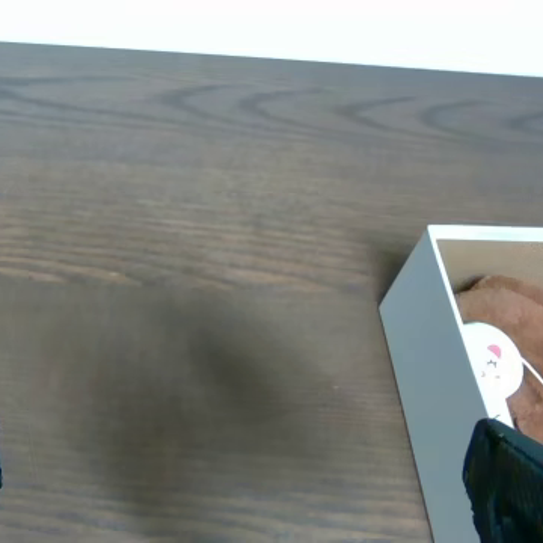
Distance from the fingertips to the brown plush near (509, 303): 0.273 m.
